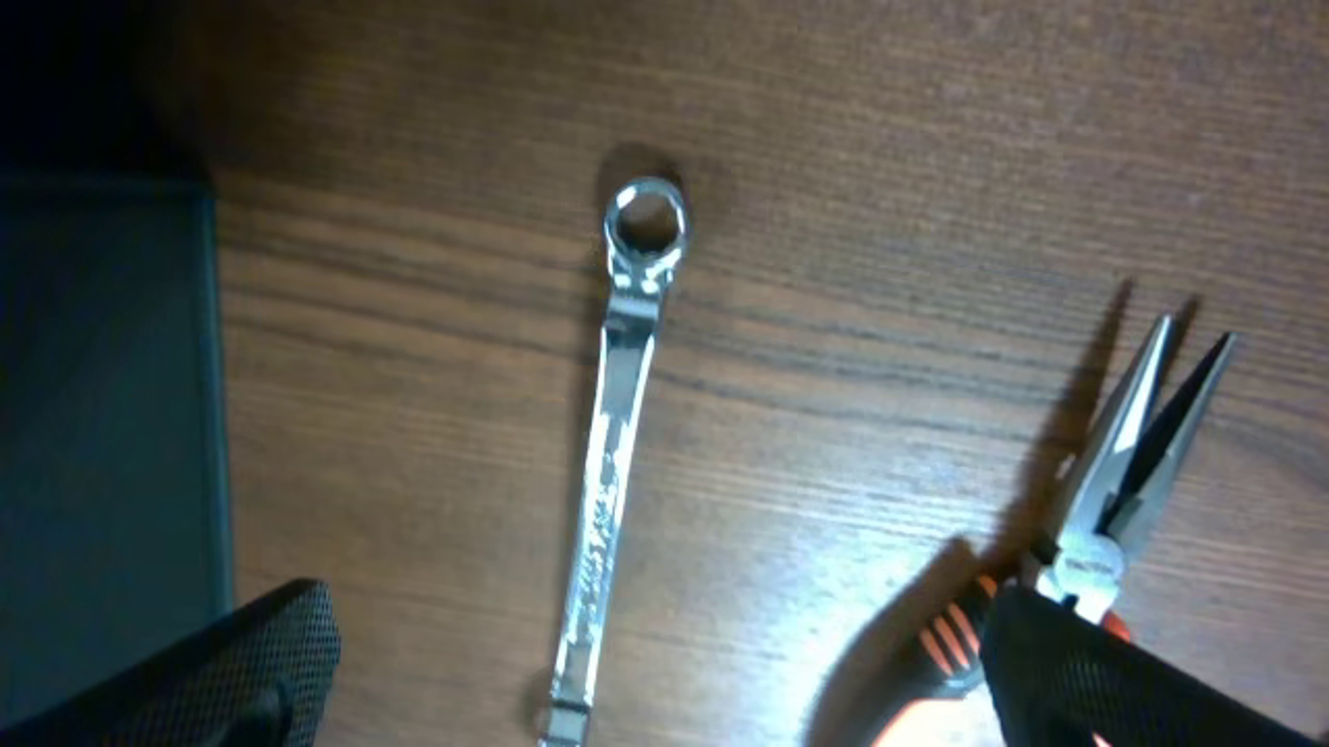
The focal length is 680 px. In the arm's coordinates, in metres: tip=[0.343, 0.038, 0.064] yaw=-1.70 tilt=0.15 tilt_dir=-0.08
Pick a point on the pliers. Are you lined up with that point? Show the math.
Pliers: pixel (1118, 480)
Going straight down, the gripper lands at: (661, 429)
Gap right in the picture ≈ 0.105 m
Gap up in the picture ≈ -0.006 m
Picture right, in the arm's axes = (cos(yaw), sin(yaw)) = (cos(-1.70), sin(-1.70)) = (-0.129, -0.992)
Picture up, in the arm's axes = (-sin(yaw), cos(yaw)) = (0.992, -0.129)
Move = gap right × picture right + gap up × picture up = 0.105 × (-0.129, -0.992) + (-0.006) × (0.992, -0.129) = (-0.019, -0.103) m
Target = tip + move = (0.343, 0.038) + (-0.019, -0.103) = (0.324, -0.065) m
Distance to move = √((-0.019)² + (-0.103)²) = 0.105 m
Lined up (within 0.02 m)? 0.105 ≥ 0.02, so no
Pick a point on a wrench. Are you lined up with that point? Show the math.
Wrench: pixel (644, 266)
Going straight down, the gripper lands at: (661, 429)
Gap right in the picture ≈ -0.004 m
Gap up in the picture ≈ 0.041 m
Picture right, in the arm's axes = (cos(yaw), sin(yaw)) = (cos(-1.70), sin(-1.70)) = (-0.129, -0.992)
Picture up, in the arm's axes = (-sin(yaw), cos(yaw)) = (0.992, -0.129)
Move = gap right × picture right + gap up × picture up = -0.004 × (-0.129, -0.992) + 0.041 × (0.992, -0.129) = (0.041, -0.001) m
Target = tip + move = (0.343, 0.038) + (0.041, -0.001) = (0.384, 0.037) m
Distance to move = √(0.041² + (-0.001)²) = 0.041 m
Lined up (within 0.02 m)? 0.041 ≥ 0.02, so no
